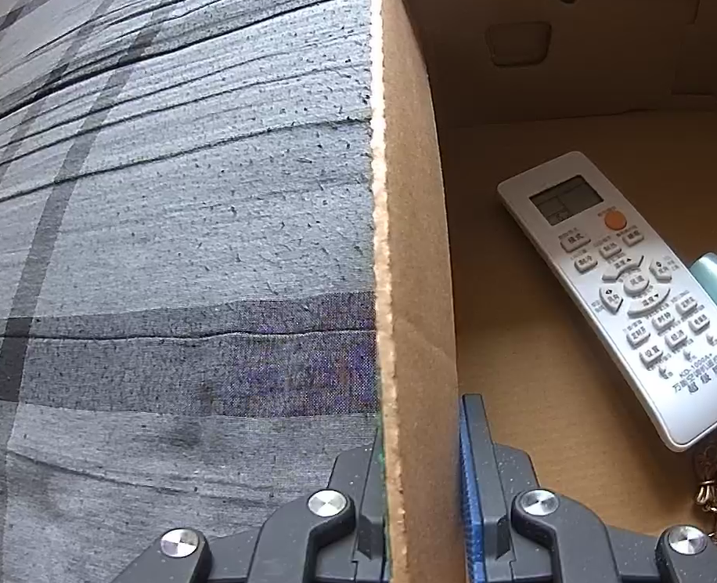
1. Given the point at (233, 344) and the grey plaid cloth located at (123, 215), return the one closer to the camera.
point at (233, 344)
2. How far away from the viewer does the point at (682, 346) sit? Answer in centimetres. Leave out the unit.
14.2
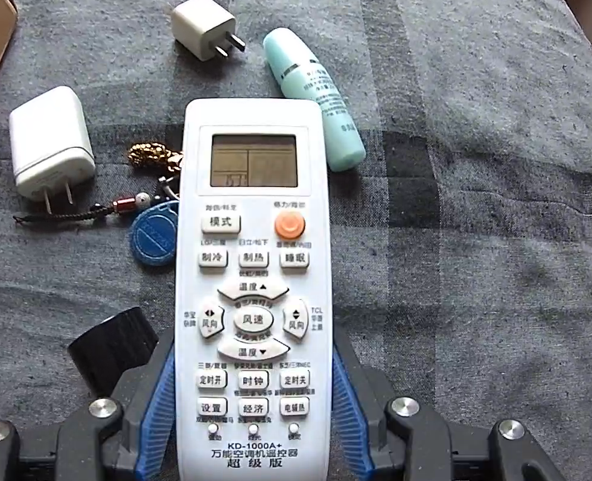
3. Given the grey checked bedcover located at (473, 184) and the blue fob located at (153, 233), return the one closer to the camera.
blue fob
4. How far away from the viewer does the small white charger located at (203, 28) sit? Answer in centimetres. Leave out the unit.
17.4
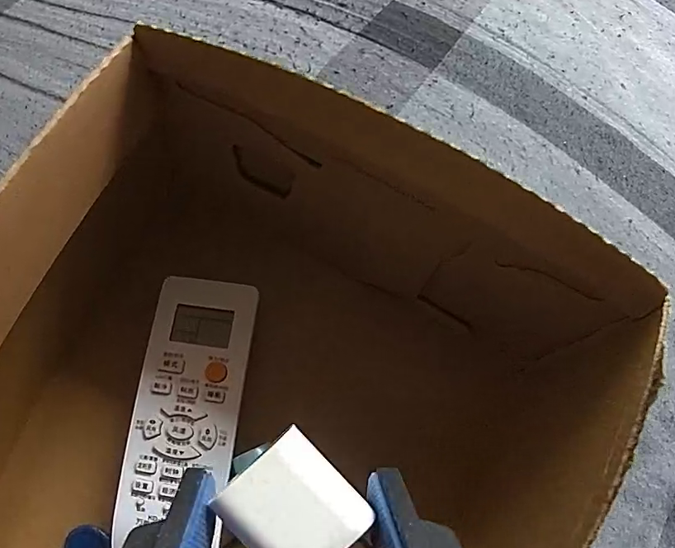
5. Given the point at (533, 524) and the white charger located at (295, 506), return the one closer to the camera.
white charger located at (295, 506)
6. How far away from the viewer does the point at (444, 54) sit? Answer in centimetres. Leave out the unit.
31.9
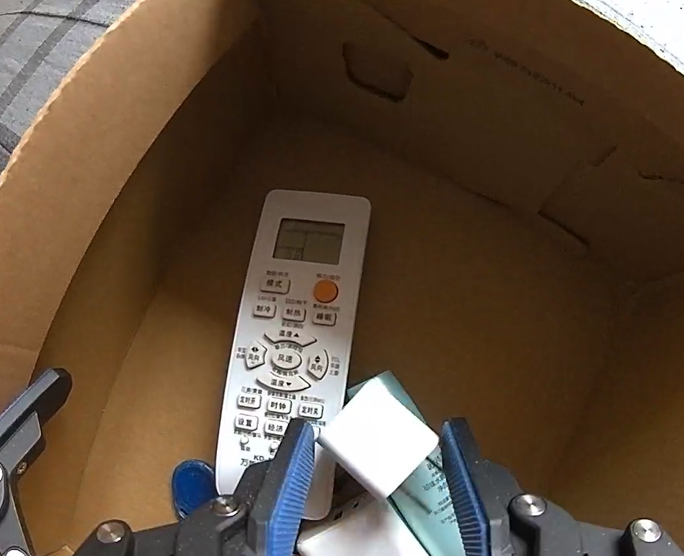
7. Given the blue key fob located at (192, 487) and the point at (322, 133), return the one closer to the camera.
blue key fob located at (192, 487)
8. How far away from the viewer does the teal tube located at (433, 500) sit? Answer in centimetres. Leave out the unit.
12.9
